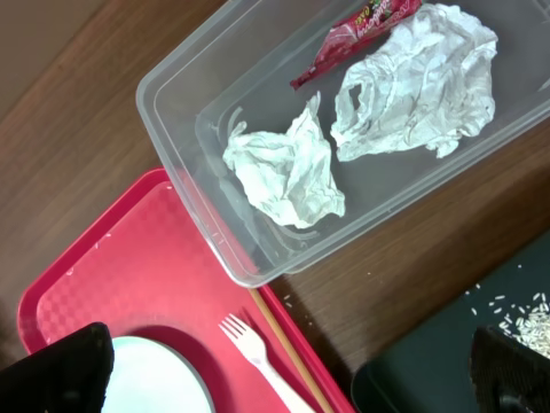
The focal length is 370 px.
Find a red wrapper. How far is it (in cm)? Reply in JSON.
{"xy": [353, 33], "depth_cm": 31.6}
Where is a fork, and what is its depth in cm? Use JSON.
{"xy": [243, 336], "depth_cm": 36.2}
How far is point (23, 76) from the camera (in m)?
0.454
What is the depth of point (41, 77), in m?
0.458
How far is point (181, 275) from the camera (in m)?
0.388
